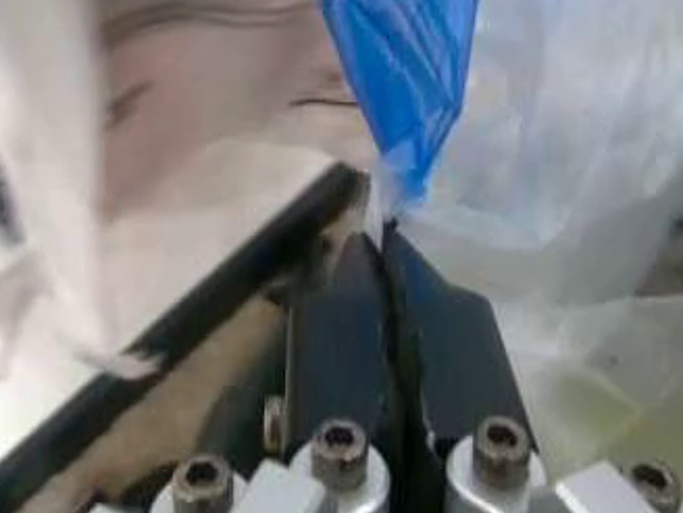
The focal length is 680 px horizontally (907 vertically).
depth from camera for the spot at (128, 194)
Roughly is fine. ~40 cm
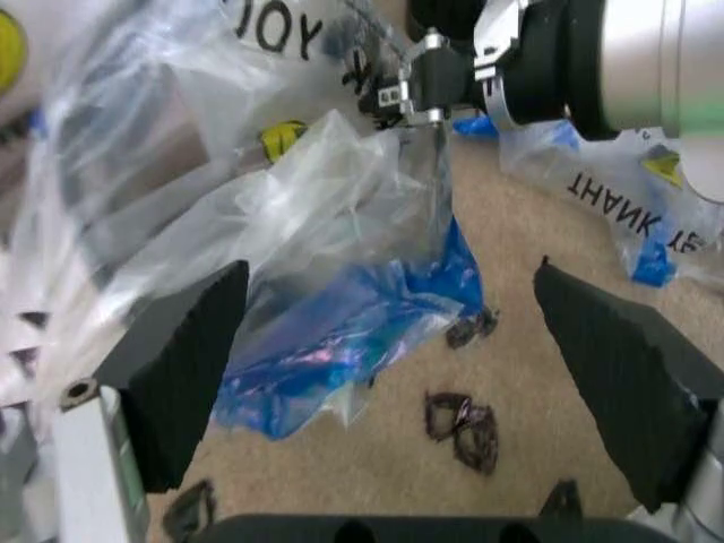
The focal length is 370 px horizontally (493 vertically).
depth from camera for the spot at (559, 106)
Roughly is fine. ~20 cm
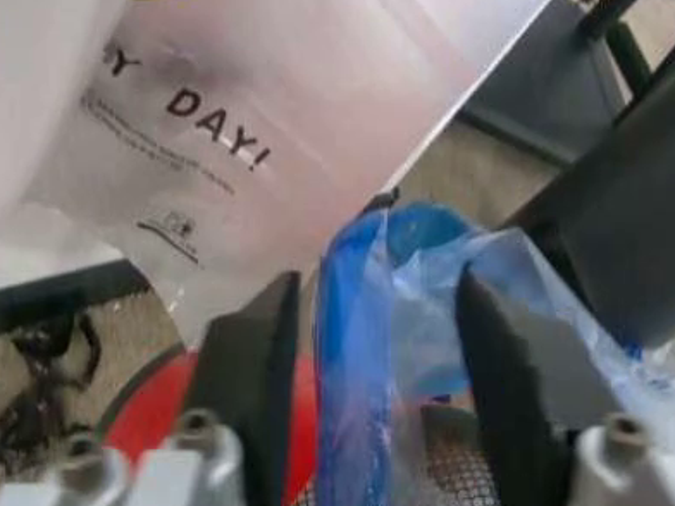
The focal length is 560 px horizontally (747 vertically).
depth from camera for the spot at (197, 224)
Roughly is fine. ~33 cm
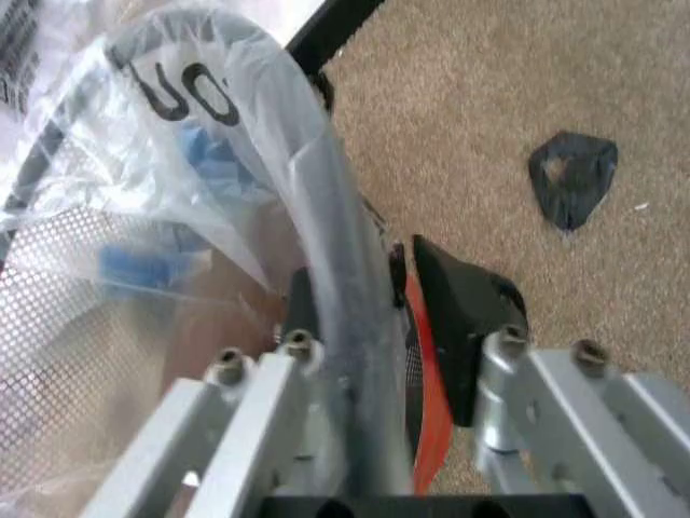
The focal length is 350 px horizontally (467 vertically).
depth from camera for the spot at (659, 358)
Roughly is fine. ~24 cm
